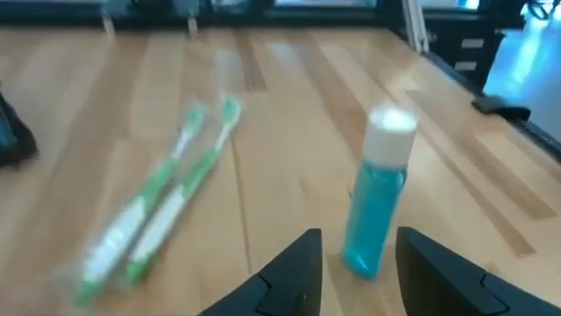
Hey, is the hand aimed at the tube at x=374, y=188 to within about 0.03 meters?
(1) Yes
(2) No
1

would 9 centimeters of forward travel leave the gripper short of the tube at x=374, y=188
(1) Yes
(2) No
2

